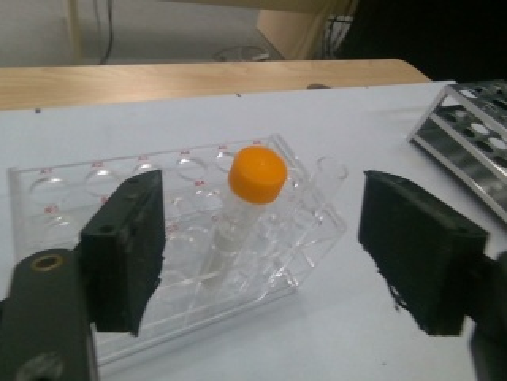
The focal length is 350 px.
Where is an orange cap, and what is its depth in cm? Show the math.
Pixel: (257, 175)
Edges: (232, 162), (281, 186)
Size in pixels = √((281 - 232)² + (186 - 162)²) = 55 px
Actual size ≈ 2.0 cm
Depth = focal length · actual size / size in pixels = 350 · 2.0 / 55 = 12.7 cm
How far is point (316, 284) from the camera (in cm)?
24.2
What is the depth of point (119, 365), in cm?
18.2
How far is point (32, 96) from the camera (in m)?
0.338
